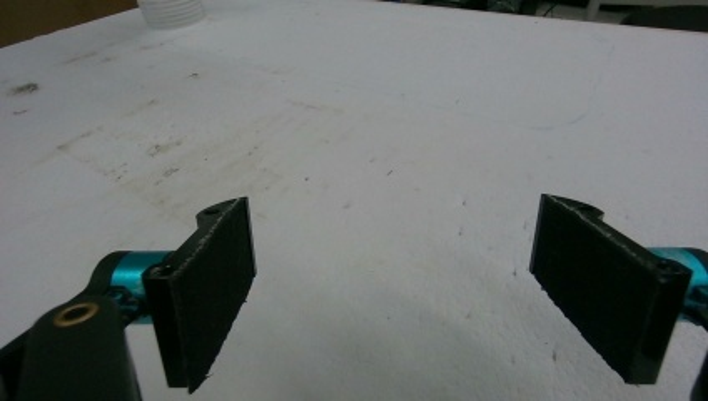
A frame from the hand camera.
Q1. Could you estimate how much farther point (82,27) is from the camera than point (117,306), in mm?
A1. about 405 millimeters

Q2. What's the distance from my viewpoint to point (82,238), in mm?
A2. about 176 millimeters

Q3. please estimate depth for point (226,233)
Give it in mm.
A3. about 84 millimeters

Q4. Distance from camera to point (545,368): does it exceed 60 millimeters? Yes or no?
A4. yes

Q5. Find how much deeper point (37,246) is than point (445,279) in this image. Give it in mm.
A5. about 32 millimeters

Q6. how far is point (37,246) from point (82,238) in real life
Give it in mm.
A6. about 21 millimeters

